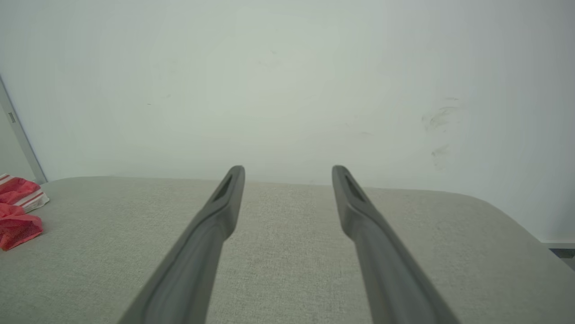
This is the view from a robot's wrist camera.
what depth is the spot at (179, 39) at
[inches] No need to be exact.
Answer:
Roughly 23 in.
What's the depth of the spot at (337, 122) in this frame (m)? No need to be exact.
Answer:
Around 0.62 m.
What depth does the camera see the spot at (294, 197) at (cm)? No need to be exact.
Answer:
44 cm or so.
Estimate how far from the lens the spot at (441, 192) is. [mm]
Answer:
464 mm from the camera.
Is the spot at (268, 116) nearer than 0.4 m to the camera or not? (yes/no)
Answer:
No
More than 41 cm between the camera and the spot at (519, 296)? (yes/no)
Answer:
No
